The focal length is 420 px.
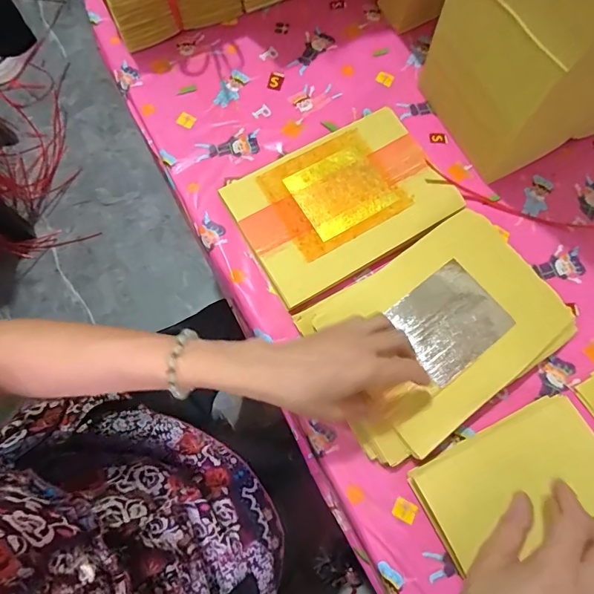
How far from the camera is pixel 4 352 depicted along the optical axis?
302mm

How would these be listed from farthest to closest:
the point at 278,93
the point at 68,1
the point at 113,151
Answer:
the point at 68,1 > the point at 113,151 > the point at 278,93

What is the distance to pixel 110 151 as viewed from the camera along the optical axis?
1349 millimetres

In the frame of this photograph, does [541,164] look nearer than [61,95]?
Yes

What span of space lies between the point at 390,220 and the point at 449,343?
14.8cm

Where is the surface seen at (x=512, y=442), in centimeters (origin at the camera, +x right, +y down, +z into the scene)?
(19.8, 13.3, 38.5)

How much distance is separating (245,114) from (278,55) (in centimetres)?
10.0

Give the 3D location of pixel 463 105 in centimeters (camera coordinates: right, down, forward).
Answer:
(19.6, -22.4, 49.3)

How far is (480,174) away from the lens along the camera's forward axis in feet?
1.663

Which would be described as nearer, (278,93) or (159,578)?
(159,578)

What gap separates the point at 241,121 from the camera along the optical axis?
0.520 metres

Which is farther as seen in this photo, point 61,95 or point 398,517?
point 61,95

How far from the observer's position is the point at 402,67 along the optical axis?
0.548m

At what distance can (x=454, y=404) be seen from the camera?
40.0 centimetres

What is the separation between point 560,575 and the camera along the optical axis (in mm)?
275

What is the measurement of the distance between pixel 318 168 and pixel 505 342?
0.899 feet

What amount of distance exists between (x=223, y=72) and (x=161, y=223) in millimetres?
808

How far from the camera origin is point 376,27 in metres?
0.566

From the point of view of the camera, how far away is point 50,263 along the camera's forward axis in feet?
4.115

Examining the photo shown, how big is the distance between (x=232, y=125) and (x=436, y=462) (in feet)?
1.438

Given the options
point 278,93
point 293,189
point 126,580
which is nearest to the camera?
point 126,580

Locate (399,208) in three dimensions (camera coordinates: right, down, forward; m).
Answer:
(0.115, -0.100, 0.473)

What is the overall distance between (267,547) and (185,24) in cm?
66.9
